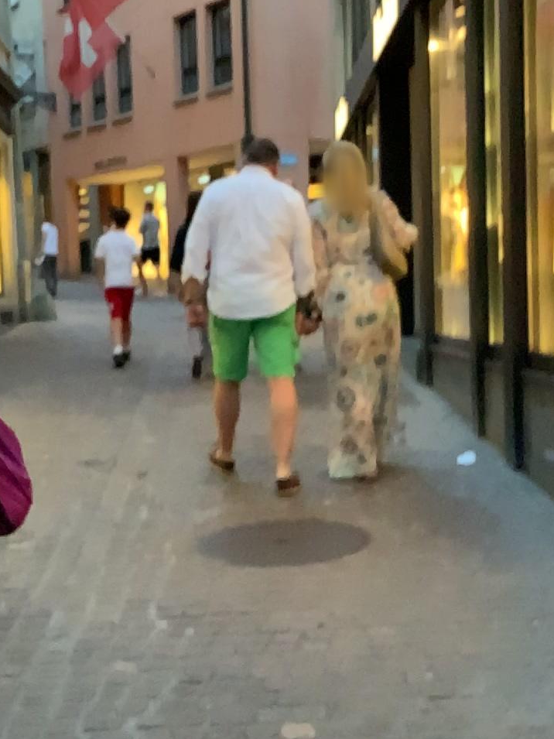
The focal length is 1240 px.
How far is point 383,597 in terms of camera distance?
4.42m

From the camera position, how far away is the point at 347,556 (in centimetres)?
495

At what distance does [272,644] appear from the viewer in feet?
13.0

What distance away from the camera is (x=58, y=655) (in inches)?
154
